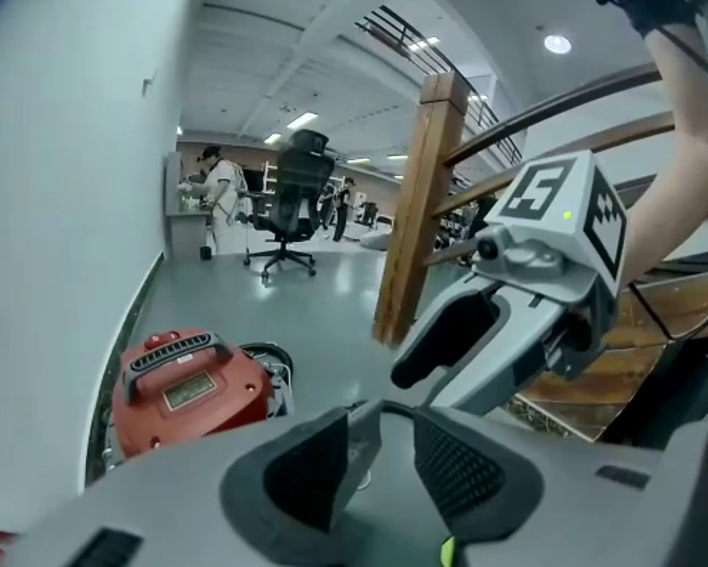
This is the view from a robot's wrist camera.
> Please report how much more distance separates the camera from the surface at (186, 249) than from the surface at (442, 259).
116 cm
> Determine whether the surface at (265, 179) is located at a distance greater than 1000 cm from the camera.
No
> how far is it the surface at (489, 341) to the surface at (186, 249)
267 cm
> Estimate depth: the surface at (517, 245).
12 cm
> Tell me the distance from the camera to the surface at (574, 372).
11 cm
